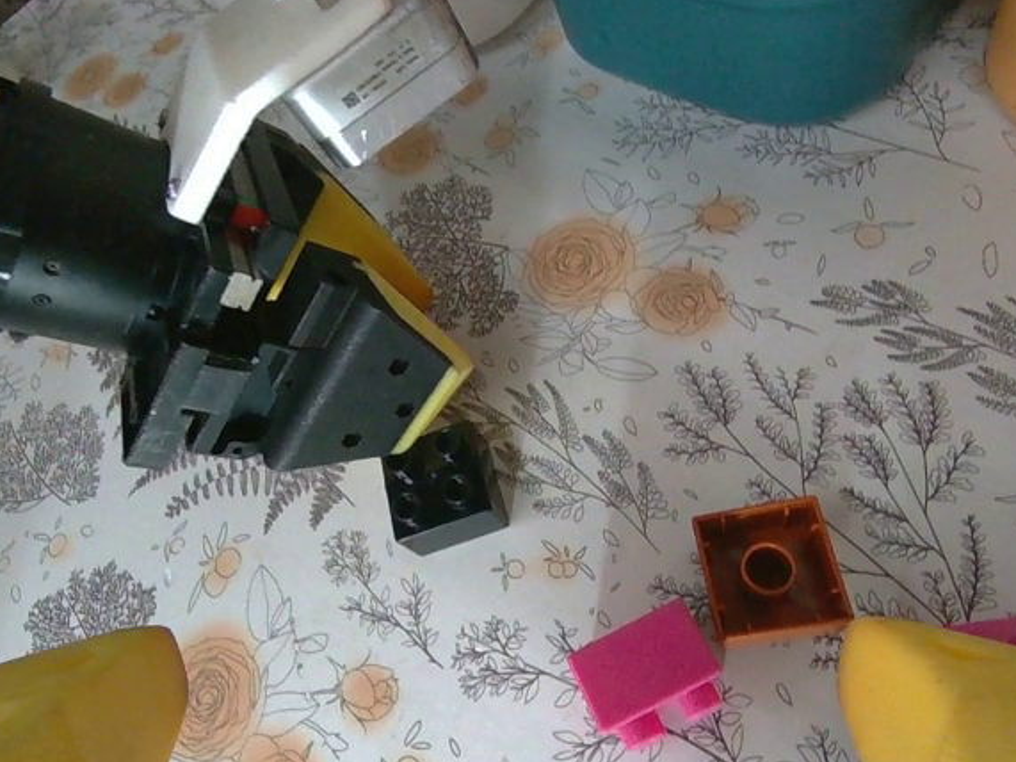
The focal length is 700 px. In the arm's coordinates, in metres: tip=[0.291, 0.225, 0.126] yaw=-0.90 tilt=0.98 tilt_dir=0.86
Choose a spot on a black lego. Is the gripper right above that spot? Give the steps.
Black lego: pixel (445, 483)
Going straight down, the gripper lands at: (605, 708)
Error right in the image ≈ -0.044 m
Error up in the image ≈ 0.064 m
Image right, in the arm's axes = (cos(yaw), sin(yaw)) = (cos(-0.90), sin(-0.90)) = (0.622, -0.783)
Image up, in the arm's axes = (-sin(yaw), cos(yaw)) = (0.783, 0.622)
Move = error right × image right + error up × image up = -0.044 × (0.622, -0.783) + 0.064 × (0.783, 0.622) = (0.023, 0.074) m
New position = tip + move = (0.291, 0.225) + (0.023, 0.074) = (0.314, 0.299) m
Distance to move = √(0.023² + 0.074²) = 0.077 m
Lined up (within 0.02 m)? 0.077 ≥ 0.02, so no
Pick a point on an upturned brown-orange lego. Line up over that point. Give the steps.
Upturned brown-orange lego: pixel (774, 568)
Going straight down, the gripper lands at: (605, 708)
Error right in the image ≈ 0.043 m
Error up in the image ≈ 0.031 m
Image right, in the arm's axes = (cos(yaw), sin(yaw)) = (cos(-0.90), sin(-0.90)) = (0.622, -0.783)
Image up, in the arm's axes = (-sin(yaw), cos(yaw)) = (0.783, 0.622)
Move = error right × image right + error up × image up = 0.043 × (0.622, -0.783) + 0.031 × (0.783, 0.622) = (0.051, -0.014) m
New position = tip + move = (0.291, 0.225) + (0.051, -0.014) = (0.342, 0.211) m
Distance to move = √(0.051² + (-0.014)²) = 0.053 m
Already lined up (within 0.02 m)? 0.053 ≥ 0.02, so no
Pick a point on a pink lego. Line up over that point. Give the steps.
Pink lego: pixel (650, 675)
Going straight down, the gripper lands at: (605, 708)
Error right in the image ≈ 0.011 m
Error up in the image ≈ 0.006 m
Image right, in the arm's axes = (cos(yaw), sin(yaw)) = (cos(-0.90), sin(-0.90)) = (0.622, -0.783)
Image up, in the arm's axes = (-sin(yaw), cos(yaw)) = (0.783, 0.622)
Move = error right × image right + error up × image up = 0.011 × (0.622, -0.783) + 0.006 × (0.783, 0.622) = (0.012, -0.005) m
New position = tip + move = (0.291, 0.225) + (0.012, -0.005) = (0.303, 0.220) m
Distance to move = √(0.012² + (-0.005)²) = 0.013 m
Already lined up (within 0.02 m)? 0.013 < 0.02, so yes
